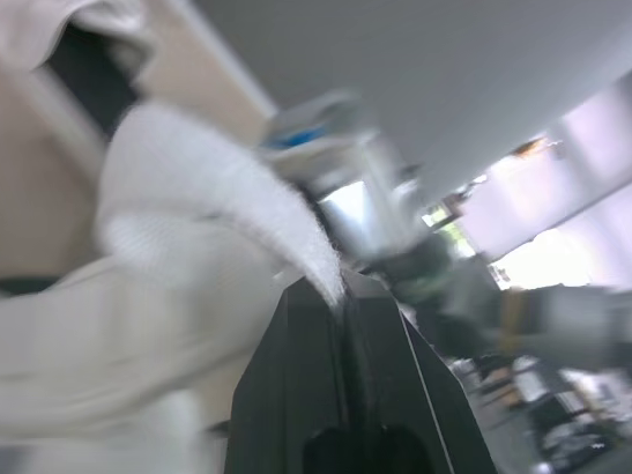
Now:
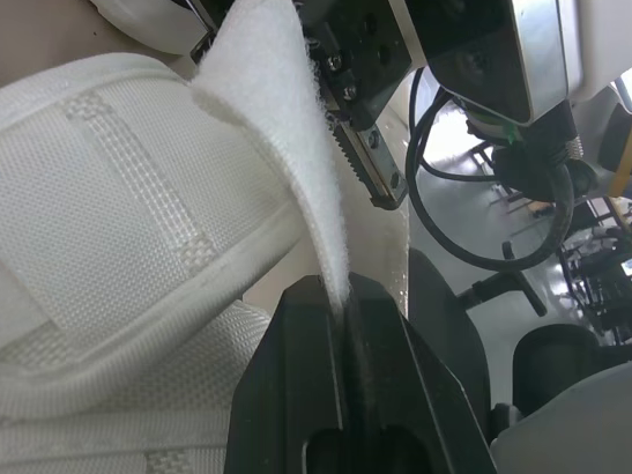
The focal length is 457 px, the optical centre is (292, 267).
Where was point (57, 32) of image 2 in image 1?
[67, 220]
